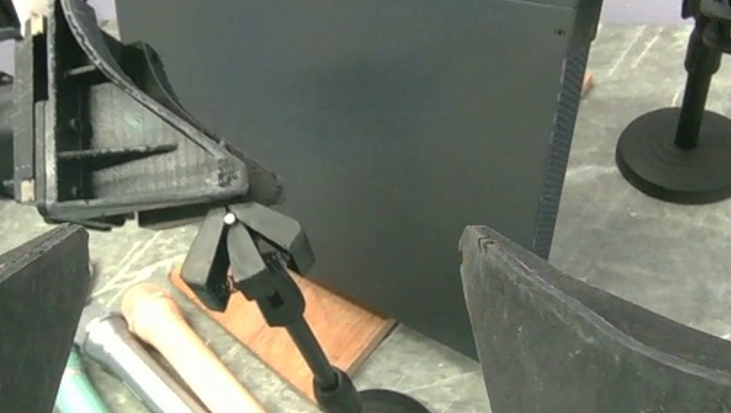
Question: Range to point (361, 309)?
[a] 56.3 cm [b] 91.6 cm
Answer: [a] 56.3 cm

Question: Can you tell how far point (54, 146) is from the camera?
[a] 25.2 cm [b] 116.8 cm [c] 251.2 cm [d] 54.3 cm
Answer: [a] 25.2 cm

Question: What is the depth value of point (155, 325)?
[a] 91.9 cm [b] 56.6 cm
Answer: [b] 56.6 cm

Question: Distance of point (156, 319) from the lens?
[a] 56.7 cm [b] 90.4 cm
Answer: [a] 56.7 cm

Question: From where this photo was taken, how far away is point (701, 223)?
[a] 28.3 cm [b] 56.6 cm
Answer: [b] 56.6 cm

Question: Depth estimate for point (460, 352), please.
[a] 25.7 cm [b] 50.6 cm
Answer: [b] 50.6 cm

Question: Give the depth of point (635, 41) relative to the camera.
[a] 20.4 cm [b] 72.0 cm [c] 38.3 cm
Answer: [b] 72.0 cm

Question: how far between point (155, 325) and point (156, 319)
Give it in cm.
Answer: 0.5 cm

